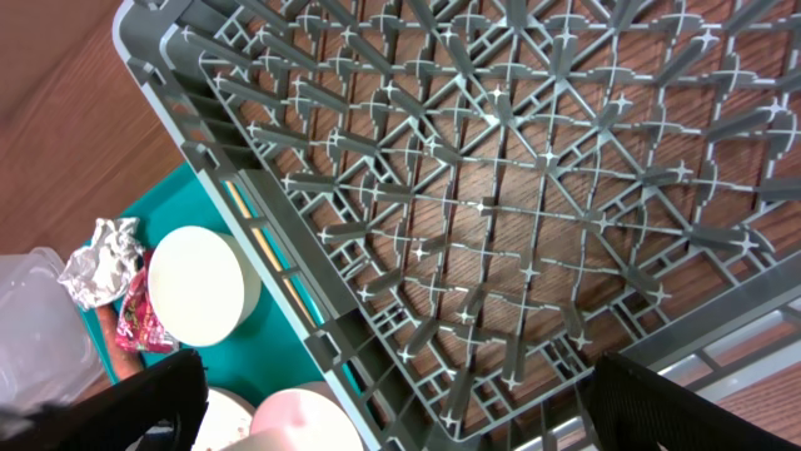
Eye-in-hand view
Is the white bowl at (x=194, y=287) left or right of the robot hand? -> Measured against the claw, the white bowl at (x=194, y=287) lies left.
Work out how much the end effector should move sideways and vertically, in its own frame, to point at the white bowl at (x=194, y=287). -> The in-plane displacement from the gripper axis to the white bowl at (x=194, y=287) amounts to 0.204 meters to the left and 0.154 meters down.
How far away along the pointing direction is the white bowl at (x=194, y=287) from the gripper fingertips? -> Along where the gripper points, the separation between its tips and the white bowl at (x=194, y=287) is 0.267 meters.
